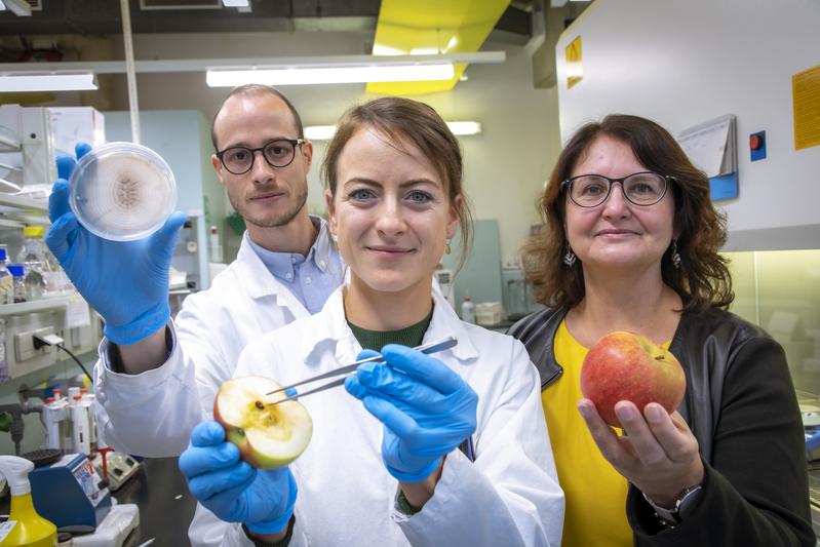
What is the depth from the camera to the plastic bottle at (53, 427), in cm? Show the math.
Opposite edges: (53, 400), (53, 448)
True size across the view ≈ 18.4 cm
Size in pixels = 448 − 400 = 48 px
Focal length ≈ 530 px
Depth = focal length × true size ÷ size in pixels = 530 × 18.4 ÷ 48 = 203.2 cm
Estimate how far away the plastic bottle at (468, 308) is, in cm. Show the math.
Opposite edges: (469, 297), (469, 322)
True size across the view ≈ 26.6 cm
Size in pixels = 322 − 297 = 25 px
Depth = focal length × true size ÷ size in pixels = 530 × 26.6 ÷ 25 = 563.9 cm
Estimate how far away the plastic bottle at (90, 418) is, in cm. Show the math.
Opposite edges: (86, 392), (91, 451)
True size across the view ≈ 24.3 cm
Size in pixels = √((91 − 86)² + (451 − 392)²) = 59 px
Depth = focal length × true size ÷ size in pixels = 530 × 24.3 ÷ 59 = 218.3 cm
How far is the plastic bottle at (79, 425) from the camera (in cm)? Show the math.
Opposite edges: (83, 395), (85, 454)
True size across the view ≈ 23.1 cm
Size in pixels = √((85 − 83)² + (454 − 395)²) = 59 px
Depth = focal length × true size ÷ size in pixels = 530 × 23.1 ÷ 59 = 207.5 cm
